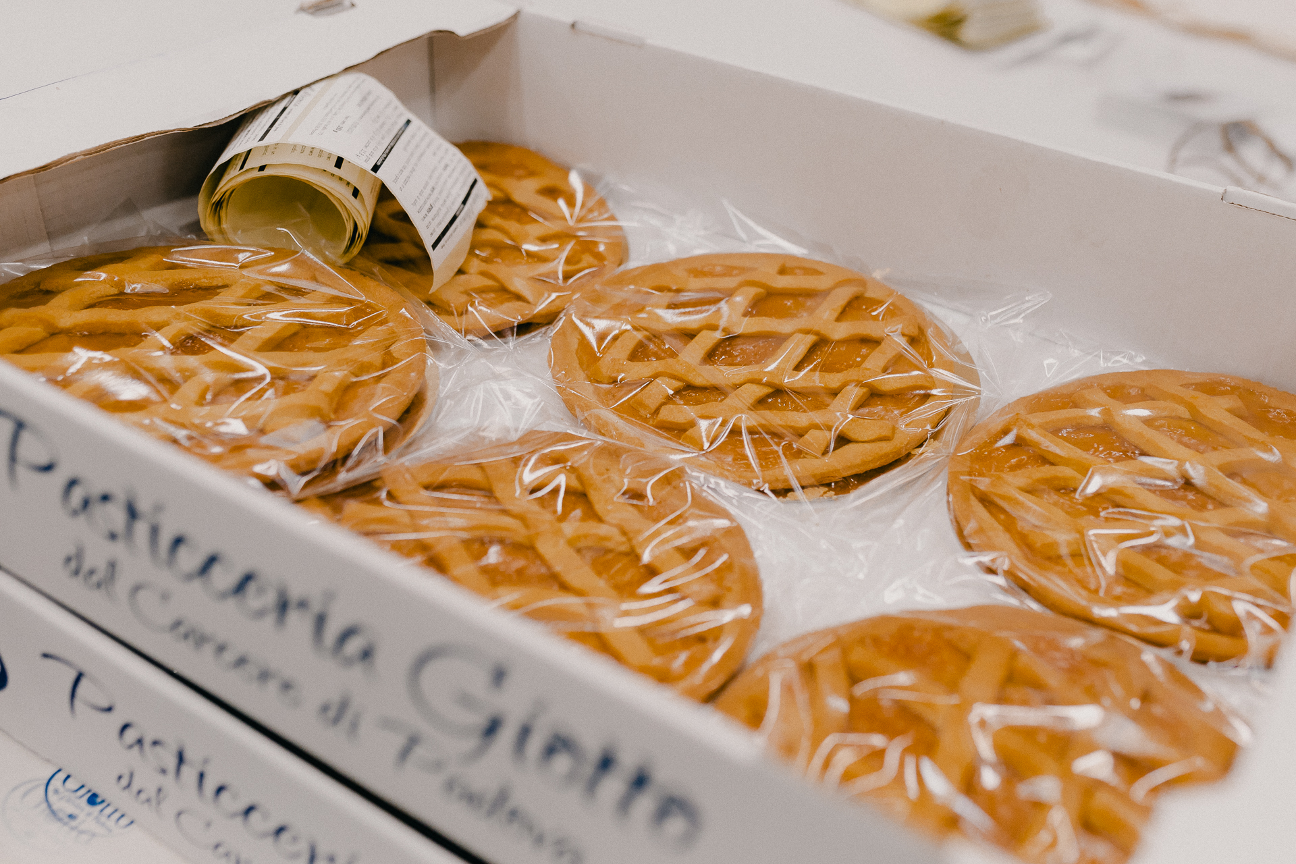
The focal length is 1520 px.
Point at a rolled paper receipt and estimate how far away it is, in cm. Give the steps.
Position in the image: (341, 176)
Edges: (211, 171), (484, 184)
Span in the image = √((484 − 211)² + (184 − 171)²) = 273 px
Physical span ≈ 14.0 cm
Distance = focal length × physical span ÷ span in the image = 1520 × 14.0 ÷ 273 = 77.9 cm
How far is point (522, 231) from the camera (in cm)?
84.7
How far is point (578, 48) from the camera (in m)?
0.890
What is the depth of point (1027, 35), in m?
1.039
